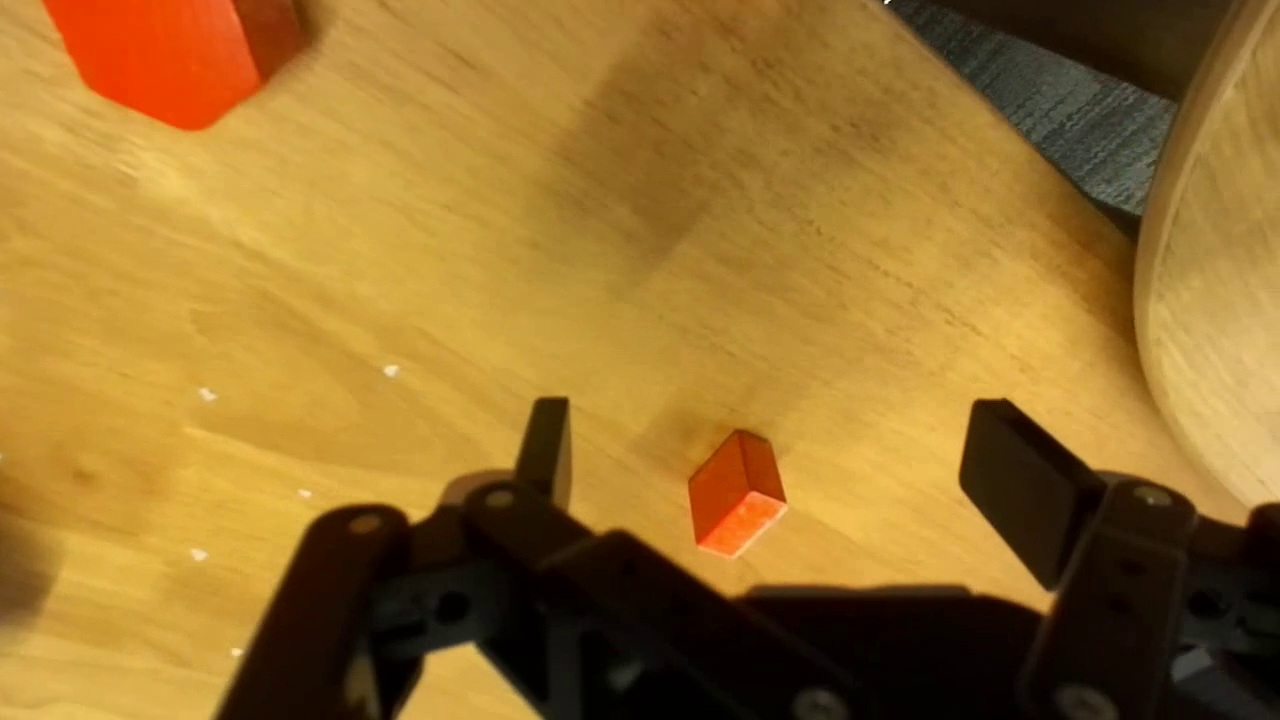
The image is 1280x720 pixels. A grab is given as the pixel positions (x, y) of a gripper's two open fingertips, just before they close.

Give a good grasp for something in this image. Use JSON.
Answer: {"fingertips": [[654, 452], [799, 506]]}

